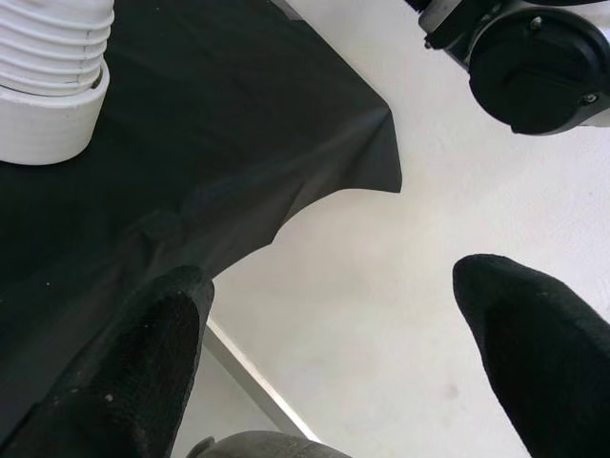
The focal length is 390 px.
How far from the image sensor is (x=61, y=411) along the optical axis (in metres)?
0.06

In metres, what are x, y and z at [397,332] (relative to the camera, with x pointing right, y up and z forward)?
(0.162, -0.188, 0.704)

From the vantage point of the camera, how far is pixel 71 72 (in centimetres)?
19.0

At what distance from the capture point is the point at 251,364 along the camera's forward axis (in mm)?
978

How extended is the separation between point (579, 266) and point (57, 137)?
601mm

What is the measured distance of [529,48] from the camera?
188 millimetres

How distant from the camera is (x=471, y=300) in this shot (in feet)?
0.30

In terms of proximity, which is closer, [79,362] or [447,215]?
[79,362]

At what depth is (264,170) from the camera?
0.36 meters

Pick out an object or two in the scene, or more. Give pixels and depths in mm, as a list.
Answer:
- pale floor [381, 287]: 678 mm

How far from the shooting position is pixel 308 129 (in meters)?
0.43

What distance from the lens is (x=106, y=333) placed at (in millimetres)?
68

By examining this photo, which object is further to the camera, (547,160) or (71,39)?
(547,160)

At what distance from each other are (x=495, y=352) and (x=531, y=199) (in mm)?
503

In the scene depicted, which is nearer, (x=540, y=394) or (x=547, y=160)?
(x=540, y=394)

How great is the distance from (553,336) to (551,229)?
1.732 ft

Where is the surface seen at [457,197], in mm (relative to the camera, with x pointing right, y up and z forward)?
(214, 44, 555)
